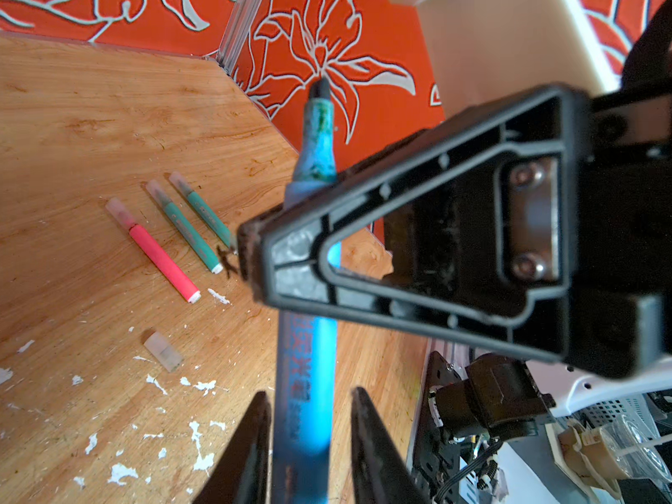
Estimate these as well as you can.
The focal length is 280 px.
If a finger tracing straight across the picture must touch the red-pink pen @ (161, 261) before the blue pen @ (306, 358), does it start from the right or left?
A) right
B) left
B) left
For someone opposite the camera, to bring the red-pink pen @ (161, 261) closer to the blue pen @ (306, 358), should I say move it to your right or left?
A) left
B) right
A) left
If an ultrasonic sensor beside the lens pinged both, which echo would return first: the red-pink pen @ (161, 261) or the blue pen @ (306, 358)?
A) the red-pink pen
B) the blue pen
B) the blue pen
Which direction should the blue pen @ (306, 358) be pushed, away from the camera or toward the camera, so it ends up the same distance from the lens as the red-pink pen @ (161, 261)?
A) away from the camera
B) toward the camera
A) away from the camera
